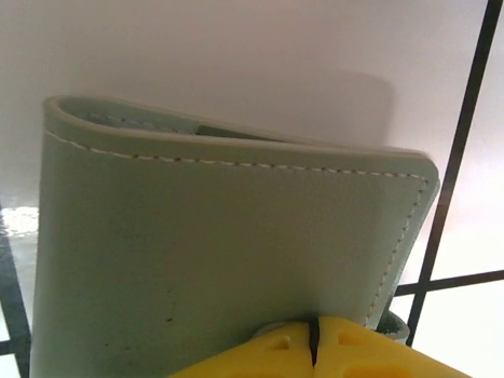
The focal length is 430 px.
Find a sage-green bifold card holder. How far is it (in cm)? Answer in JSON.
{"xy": [192, 231], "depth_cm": 6.6}
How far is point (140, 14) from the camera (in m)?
0.063
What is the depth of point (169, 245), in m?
0.066
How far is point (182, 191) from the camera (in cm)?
6.2
